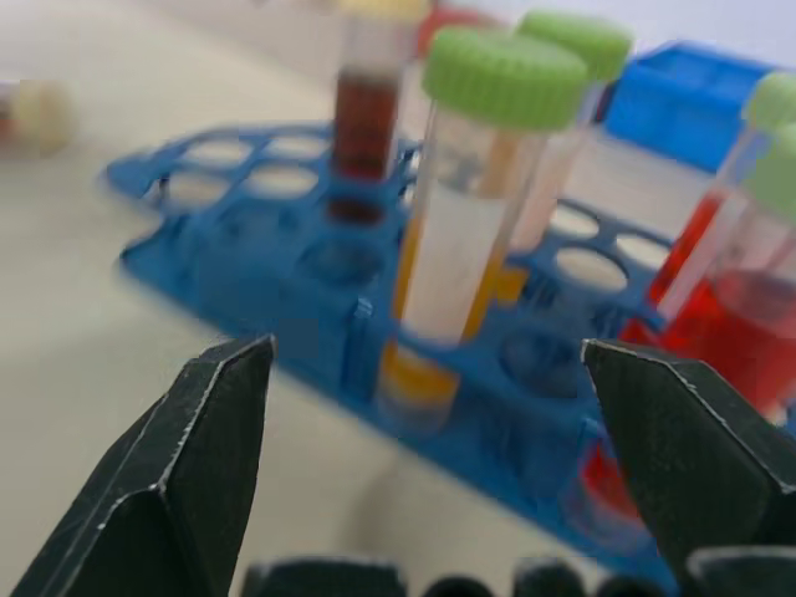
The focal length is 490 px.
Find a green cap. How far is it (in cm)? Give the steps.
Pixel: (495, 77)
Edges: (427, 61), (580, 99)
Apparent span = sqrt((580 - 427)^2 + (99 - 61)^2) = 158 px
Actual span ≈ 3.4 cm
Depth = focal length * actual span / apparent span = 490 * 3.4 / 158 = 10.5 cm
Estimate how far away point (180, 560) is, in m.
0.06
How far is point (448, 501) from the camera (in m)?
0.15
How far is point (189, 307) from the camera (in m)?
0.18
